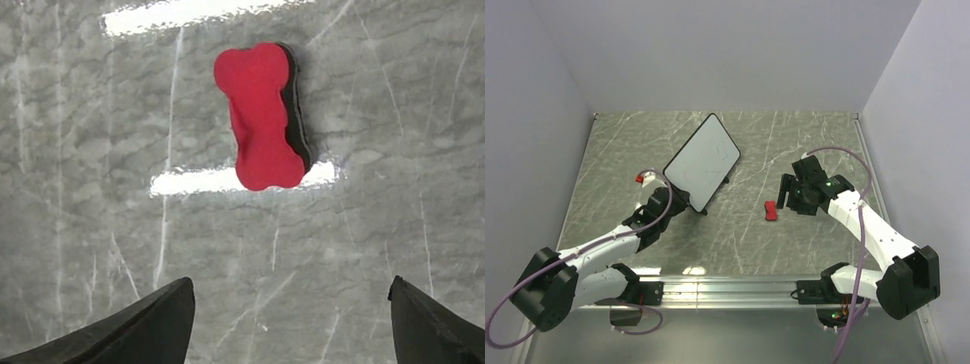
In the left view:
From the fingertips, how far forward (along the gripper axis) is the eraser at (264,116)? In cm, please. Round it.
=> 10 cm
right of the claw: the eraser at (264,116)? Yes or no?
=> no
